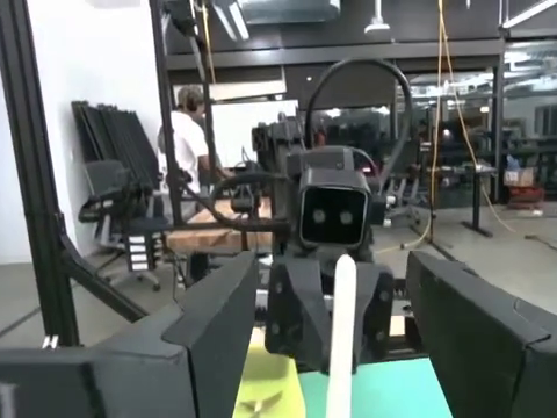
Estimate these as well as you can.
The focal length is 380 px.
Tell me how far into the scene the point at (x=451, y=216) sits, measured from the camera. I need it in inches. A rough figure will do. Roughly 185 in from the viewpoint.
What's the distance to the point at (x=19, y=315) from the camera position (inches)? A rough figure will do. It's about 120 in away.
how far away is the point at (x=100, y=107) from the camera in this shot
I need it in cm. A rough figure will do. 410 cm or so.
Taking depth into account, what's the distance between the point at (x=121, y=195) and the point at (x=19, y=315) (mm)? About 1749 mm.
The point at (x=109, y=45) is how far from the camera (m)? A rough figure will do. The depth is 4.41 m.
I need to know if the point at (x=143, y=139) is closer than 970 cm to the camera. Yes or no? yes
